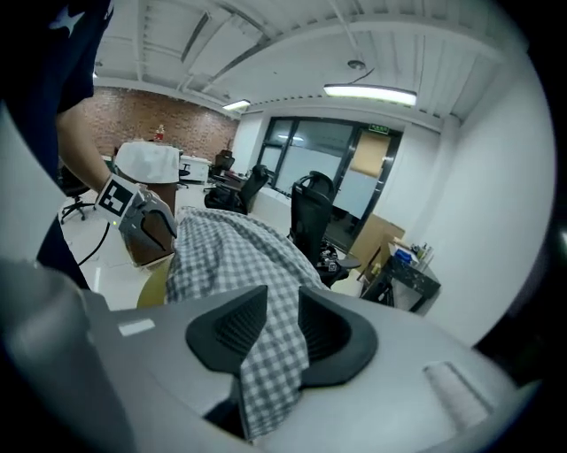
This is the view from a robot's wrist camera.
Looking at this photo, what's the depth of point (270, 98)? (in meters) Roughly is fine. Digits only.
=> 2.78
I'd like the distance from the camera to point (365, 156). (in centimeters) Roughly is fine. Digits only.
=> 222
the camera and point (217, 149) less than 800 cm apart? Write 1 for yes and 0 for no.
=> 1
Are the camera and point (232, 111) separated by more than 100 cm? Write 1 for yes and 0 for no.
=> 1
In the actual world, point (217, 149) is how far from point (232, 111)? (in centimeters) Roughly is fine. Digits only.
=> 143
